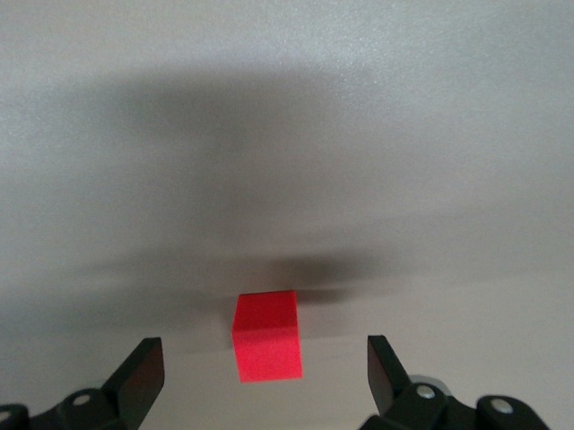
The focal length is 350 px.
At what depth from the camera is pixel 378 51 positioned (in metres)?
0.163

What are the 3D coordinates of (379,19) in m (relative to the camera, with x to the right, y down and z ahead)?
(0.042, -0.091, 0.158)

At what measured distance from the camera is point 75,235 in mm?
195

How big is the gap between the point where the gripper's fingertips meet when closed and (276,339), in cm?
1.9

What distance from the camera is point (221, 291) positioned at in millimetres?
209

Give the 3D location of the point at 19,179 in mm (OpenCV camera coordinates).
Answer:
(-144, -20, 184)

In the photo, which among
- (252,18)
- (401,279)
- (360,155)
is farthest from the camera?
(401,279)

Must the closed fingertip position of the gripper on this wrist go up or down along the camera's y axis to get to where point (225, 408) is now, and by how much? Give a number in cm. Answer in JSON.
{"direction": "down", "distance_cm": 7.6}

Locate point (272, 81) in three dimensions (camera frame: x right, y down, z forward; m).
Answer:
(-0.008, -0.065, 0.167)

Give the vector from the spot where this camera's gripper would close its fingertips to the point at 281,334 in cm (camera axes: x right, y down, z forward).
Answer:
(0.7, 0.2, 1.7)

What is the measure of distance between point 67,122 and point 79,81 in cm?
2.2

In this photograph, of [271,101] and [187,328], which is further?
[187,328]

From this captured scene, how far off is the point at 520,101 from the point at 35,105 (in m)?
0.241

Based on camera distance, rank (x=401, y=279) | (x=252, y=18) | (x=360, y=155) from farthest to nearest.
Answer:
1. (x=401, y=279)
2. (x=360, y=155)
3. (x=252, y=18)

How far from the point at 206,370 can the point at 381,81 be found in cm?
20.6

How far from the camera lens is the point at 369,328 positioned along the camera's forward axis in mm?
219

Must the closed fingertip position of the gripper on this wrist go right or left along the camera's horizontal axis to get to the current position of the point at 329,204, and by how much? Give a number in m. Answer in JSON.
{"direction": "right", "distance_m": 0.033}

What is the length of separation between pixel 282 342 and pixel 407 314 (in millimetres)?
85

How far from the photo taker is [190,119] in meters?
0.173

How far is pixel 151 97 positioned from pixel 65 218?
3.36 inches

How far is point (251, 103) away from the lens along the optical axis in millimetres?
171

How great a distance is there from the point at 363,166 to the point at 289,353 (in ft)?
0.351

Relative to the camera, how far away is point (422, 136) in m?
0.177

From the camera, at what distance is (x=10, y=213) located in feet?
0.624

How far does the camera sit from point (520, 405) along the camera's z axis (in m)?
0.095

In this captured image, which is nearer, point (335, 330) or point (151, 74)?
point (151, 74)
